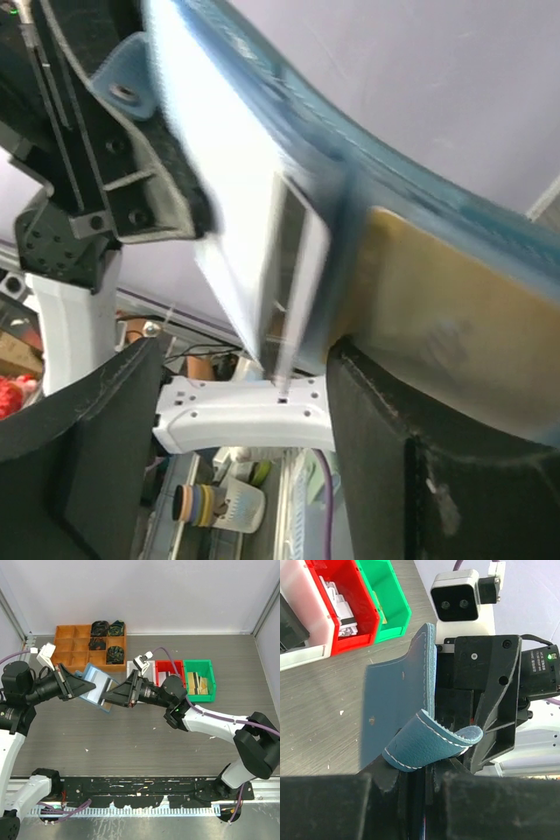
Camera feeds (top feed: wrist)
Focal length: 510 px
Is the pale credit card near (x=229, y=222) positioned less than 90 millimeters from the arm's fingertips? Yep.
